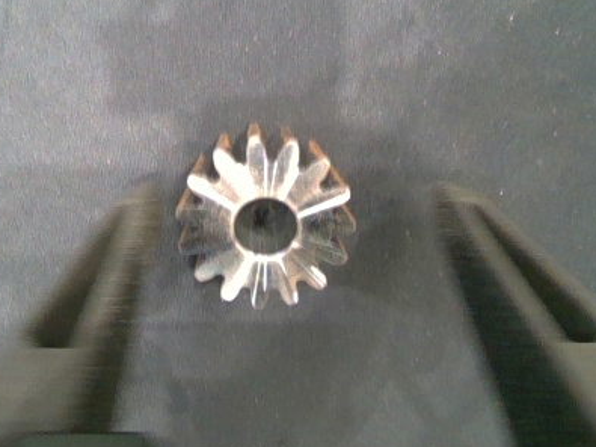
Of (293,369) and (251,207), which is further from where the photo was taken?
(293,369)

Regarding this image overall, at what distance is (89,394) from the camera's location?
0.069 metres

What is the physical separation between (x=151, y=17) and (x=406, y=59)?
6.6cm

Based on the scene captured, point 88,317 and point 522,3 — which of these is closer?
point 88,317

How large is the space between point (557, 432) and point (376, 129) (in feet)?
0.271

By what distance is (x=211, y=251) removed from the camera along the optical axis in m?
0.112

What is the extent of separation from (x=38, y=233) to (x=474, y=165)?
125 mm

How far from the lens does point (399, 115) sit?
0.133m

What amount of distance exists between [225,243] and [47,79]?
6.5cm

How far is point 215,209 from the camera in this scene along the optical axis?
0.108 metres

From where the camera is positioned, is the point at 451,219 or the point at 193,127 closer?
the point at 451,219

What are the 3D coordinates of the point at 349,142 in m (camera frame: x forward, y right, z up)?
(0.134, 0.013, 0.022)

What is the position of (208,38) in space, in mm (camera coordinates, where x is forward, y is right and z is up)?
(122, -23, 47)

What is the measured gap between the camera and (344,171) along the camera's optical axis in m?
0.137

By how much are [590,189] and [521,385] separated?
3.29 inches

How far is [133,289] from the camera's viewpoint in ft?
0.296

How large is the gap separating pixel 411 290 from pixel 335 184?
54 millimetres

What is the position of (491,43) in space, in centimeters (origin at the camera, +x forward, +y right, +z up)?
(12.9, 4.9, 4.6)

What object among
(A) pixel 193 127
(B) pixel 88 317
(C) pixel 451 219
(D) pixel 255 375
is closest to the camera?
(B) pixel 88 317

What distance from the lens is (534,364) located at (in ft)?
0.265

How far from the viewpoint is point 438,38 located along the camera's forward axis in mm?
128

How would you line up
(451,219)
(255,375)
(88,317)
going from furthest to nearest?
(255,375) → (451,219) → (88,317)

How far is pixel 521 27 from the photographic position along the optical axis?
0.129m
